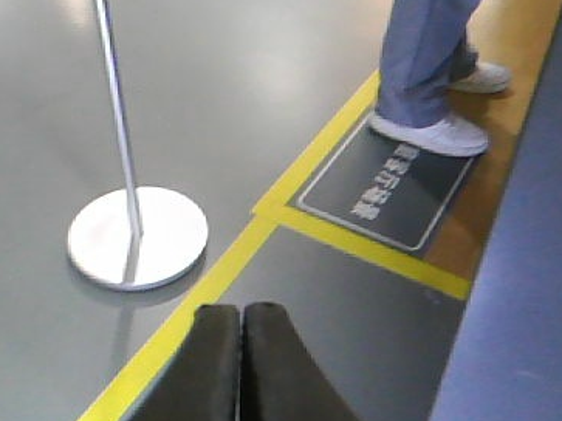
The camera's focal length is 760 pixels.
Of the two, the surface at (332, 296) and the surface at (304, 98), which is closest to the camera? surface at (332, 296)
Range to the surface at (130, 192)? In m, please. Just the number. 1.42
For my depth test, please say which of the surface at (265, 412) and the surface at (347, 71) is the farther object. surface at (347, 71)
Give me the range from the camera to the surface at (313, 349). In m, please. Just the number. 1.35
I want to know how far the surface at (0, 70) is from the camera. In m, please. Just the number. 1.98
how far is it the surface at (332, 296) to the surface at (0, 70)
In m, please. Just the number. 1.12
